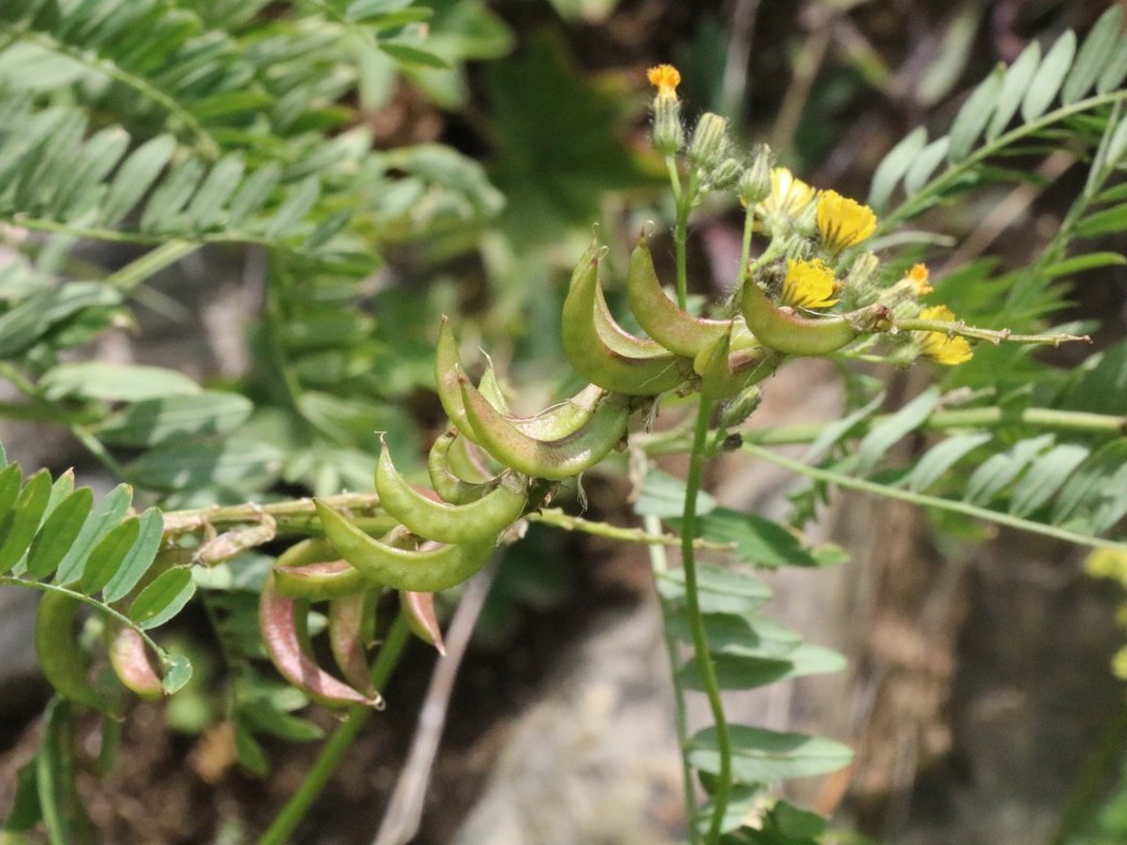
- What's the camera depth reading for the cluster of seed pods at (523,455) in centimetres? Round it.
- 26 cm.
- what length is the cluster of seed pods at (523,455)
Answer in centimetres. Round it.
- 11 cm.
